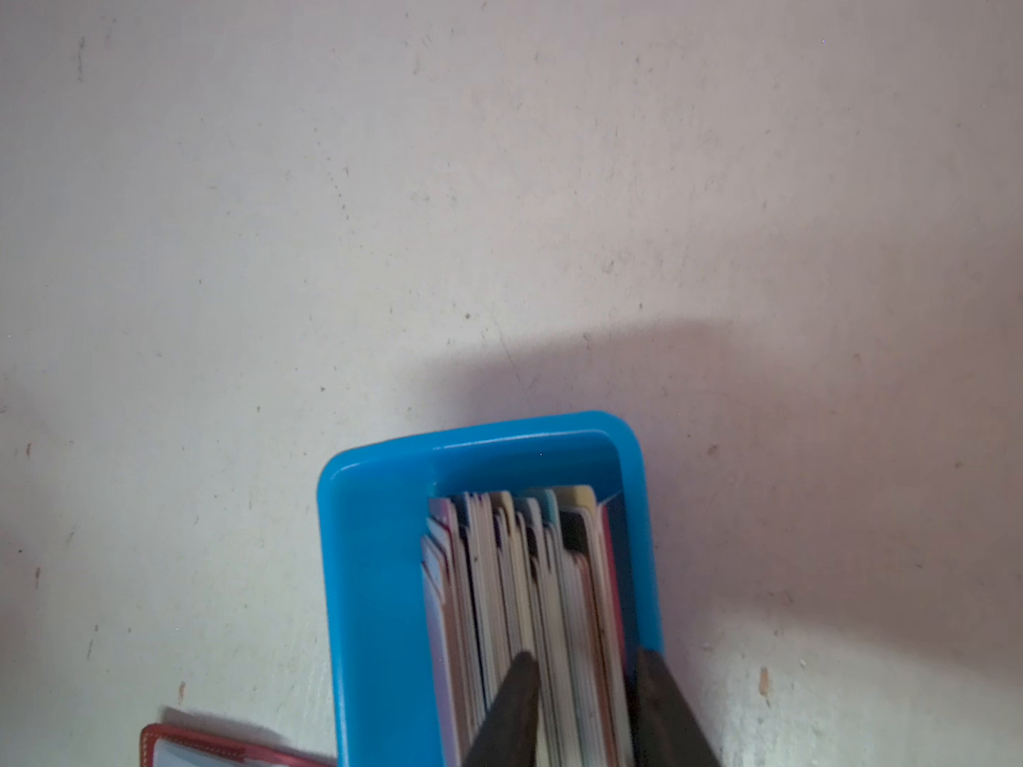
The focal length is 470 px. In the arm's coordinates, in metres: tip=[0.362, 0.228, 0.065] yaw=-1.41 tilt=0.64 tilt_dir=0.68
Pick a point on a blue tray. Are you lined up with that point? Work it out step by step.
Blue tray: at (371, 574)
Going straight down, the gripper lands at: (580, 669)
Gap right in the image ≈ -0.068 m
Gap up in the image ≈ 0.010 m
Image right, in the arm's axes = (cos(yaw), sin(yaw)) = (cos(-1.41), sin(-1.41)) = (0.160, -0.987)
Image up, in the arm's axes = (-sin(yaw), cos(yaw)) = (0.987, 0.160)
Move = gap right × image right + gap up × image up = -0.068 × (0.160, -0.987) + 0.010 × (0.987, 0.160) = (-0.001, 0.069) m
Target = tip + move = (0.362, 0.228) + (-0.001, 0.069) = (0.361, 0.297) m
Distance to move = √((-0.001)² + 0.069²) = 0.069 m
Lined up (within 0.02 m)? 0.069 ≥ 0.02, so no
